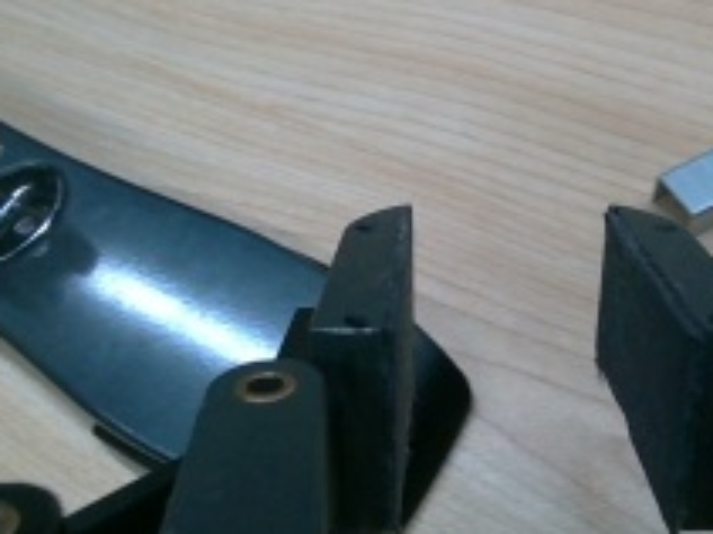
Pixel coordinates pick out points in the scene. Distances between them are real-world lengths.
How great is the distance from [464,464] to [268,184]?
8.4cm

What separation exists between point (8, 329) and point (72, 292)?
15 mm

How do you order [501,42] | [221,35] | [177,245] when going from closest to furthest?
1. [177,245]
2. [501,42]
3. [221,35]

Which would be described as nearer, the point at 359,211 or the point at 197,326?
the point at 197,326

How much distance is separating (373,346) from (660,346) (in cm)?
3.1

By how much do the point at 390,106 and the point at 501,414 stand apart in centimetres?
8.6

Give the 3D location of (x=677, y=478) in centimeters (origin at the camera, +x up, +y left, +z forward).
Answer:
(-2.2, -3.3, 7.4)

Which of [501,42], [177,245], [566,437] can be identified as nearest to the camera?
[566,437]

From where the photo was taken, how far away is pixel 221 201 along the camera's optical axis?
183 millimetres

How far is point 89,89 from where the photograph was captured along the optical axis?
213mm

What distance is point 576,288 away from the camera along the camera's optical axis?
0.153 meters

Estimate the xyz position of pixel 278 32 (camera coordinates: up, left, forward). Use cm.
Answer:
(6.8, 2.2, 21.2)

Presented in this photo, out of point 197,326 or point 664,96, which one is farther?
point 664,96

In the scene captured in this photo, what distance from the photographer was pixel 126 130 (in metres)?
0.202

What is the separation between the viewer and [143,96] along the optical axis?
0.680 feet

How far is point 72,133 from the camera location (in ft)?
0.672

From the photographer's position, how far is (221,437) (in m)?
0.065

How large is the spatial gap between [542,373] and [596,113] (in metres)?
0.071

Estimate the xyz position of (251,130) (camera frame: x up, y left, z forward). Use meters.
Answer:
(0.036, 0.027, 0.194)

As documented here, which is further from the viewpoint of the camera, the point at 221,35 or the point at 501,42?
the point at 221,35

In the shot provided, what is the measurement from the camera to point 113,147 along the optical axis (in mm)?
199

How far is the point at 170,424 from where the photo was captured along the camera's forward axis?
142 mm
